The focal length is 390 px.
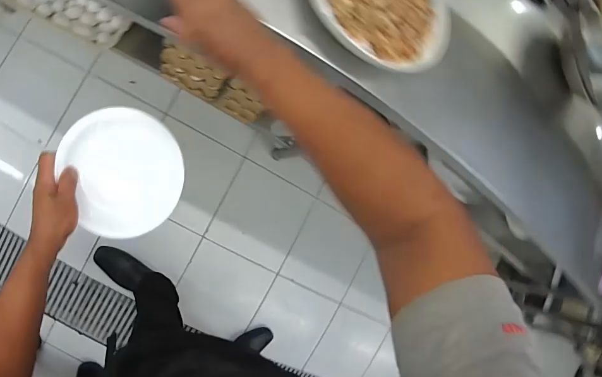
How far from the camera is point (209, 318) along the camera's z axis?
127.4cm

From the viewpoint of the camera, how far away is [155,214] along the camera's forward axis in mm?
516

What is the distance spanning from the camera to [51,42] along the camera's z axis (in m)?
1.046

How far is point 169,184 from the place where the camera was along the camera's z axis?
53.1 centimetres

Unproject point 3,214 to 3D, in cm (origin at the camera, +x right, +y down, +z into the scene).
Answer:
(-94.6, 10.7, 98.7)

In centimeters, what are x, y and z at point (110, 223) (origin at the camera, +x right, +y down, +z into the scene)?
(-25.9, 5.2, 48.6)

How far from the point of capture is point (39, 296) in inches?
14.91

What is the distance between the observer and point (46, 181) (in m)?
0.424

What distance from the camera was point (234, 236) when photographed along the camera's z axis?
4.290 ft

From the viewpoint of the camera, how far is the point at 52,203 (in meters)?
0.416

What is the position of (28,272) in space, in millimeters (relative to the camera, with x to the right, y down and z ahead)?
(-307, 108, 362)

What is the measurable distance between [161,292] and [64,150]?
29.76 inches

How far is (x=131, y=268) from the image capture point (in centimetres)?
112.5
